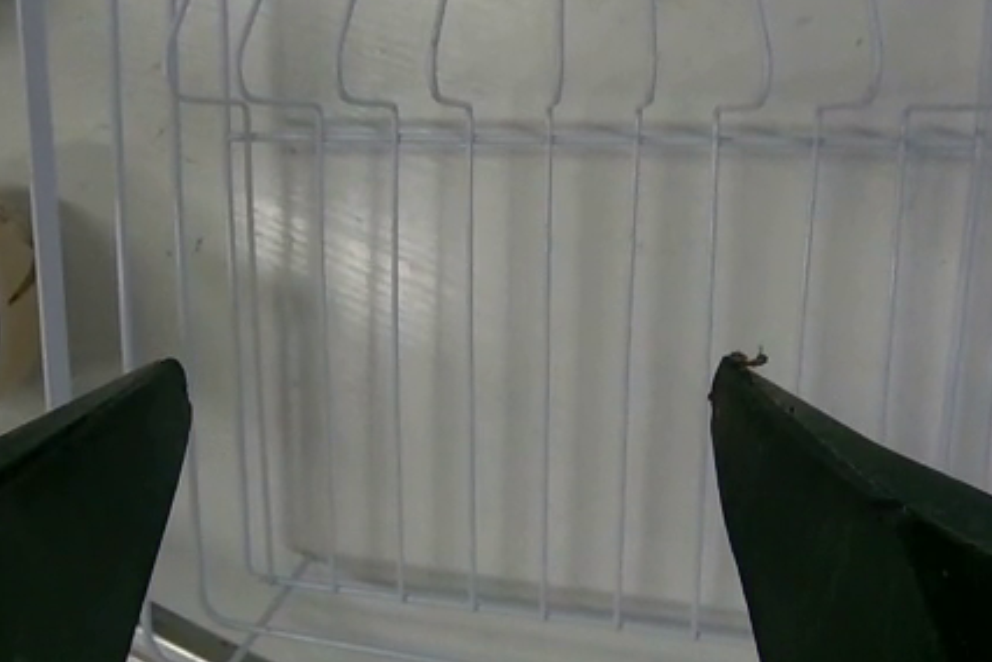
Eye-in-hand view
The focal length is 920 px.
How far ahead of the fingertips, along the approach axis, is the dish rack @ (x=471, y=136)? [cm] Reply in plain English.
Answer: The remaining forward travel before the fingers are even with the dish rack @ (x=471, y=136) is 19cm.
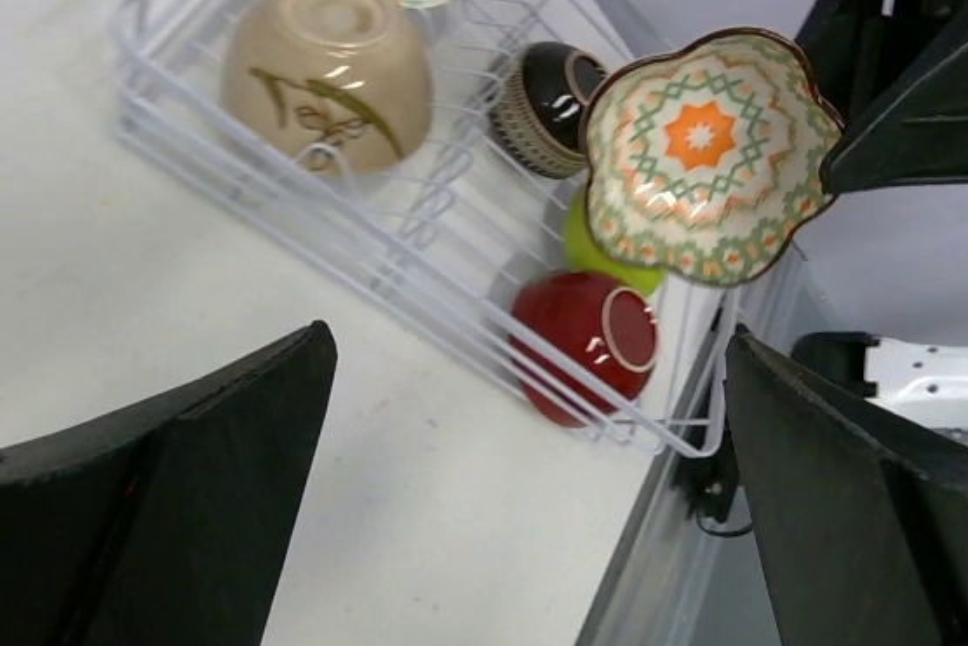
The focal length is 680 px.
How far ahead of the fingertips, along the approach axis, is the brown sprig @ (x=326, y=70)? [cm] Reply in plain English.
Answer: The remaining forward travel before the fingers are even with the brown sprig @ (x=326, y=70) is 20cm.
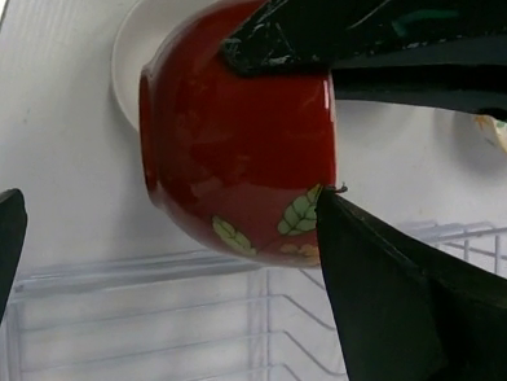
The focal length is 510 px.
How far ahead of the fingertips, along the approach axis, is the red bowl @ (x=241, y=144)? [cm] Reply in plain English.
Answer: The remaining forward travel before the fingers are even with the red bowl @ (x=241, y=144) is 2cm.
